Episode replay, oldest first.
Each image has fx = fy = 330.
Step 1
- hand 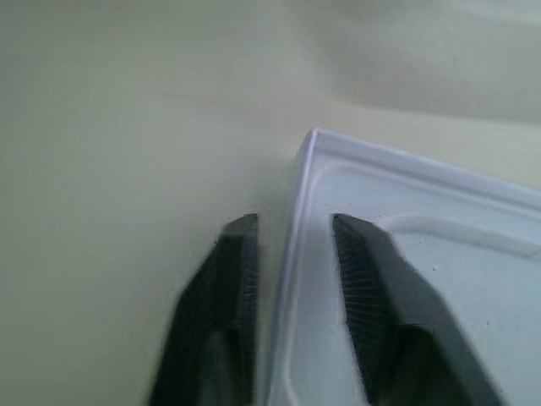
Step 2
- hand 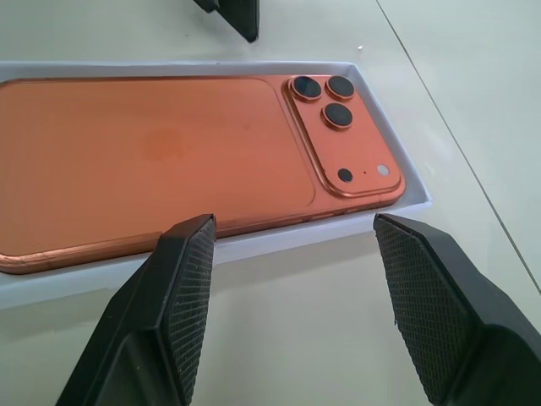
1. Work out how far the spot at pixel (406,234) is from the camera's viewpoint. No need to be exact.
about 8 centimeters
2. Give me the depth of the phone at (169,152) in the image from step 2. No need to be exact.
about 13 centimeters
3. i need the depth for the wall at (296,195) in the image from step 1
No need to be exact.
about 11 centimeters
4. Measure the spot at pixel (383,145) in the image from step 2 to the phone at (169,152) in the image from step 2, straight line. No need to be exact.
about 11 centimeters
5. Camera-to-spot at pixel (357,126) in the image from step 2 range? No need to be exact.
about 17 centimeters
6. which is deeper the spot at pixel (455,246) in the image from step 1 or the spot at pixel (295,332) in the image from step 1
the spot at pixel (455,246) in the image from step 1
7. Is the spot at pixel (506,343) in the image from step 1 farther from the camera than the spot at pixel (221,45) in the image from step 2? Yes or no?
no
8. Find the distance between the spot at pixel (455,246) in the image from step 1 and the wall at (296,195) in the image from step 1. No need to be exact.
about 6 centimeters
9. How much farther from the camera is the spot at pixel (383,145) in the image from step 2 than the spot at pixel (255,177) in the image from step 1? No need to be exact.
5 centimeters
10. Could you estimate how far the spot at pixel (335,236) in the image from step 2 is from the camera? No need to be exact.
about 15 centimeters
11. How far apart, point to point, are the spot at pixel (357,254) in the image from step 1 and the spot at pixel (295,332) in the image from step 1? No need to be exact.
about 3 centimeters
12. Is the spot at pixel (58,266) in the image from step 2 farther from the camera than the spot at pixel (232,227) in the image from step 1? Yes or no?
yes
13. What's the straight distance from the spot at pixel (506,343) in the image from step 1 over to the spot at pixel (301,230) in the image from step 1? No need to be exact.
about 8 centimeters
